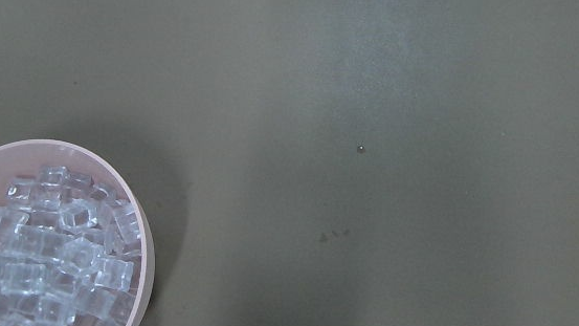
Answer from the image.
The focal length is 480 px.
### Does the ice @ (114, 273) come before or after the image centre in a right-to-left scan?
After.

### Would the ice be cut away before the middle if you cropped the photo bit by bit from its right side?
No.

